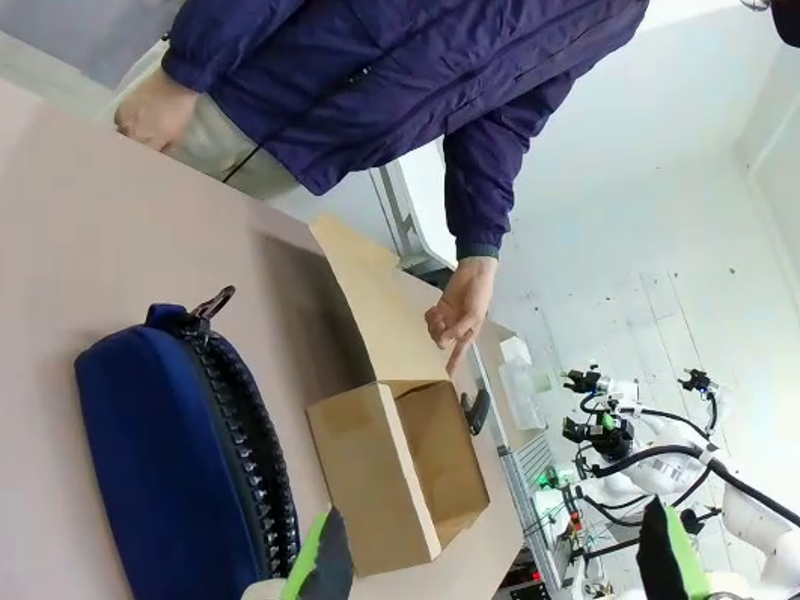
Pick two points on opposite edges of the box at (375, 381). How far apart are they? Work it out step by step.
Real span ≈ 36.6 cm
Opposite edges: (326, 218), (429, 561)
Span in the image = √((429 - 326)² + (561 - 218)²) = 358 px
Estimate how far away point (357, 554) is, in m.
0.52
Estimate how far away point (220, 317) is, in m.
0.46
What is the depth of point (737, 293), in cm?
329.9
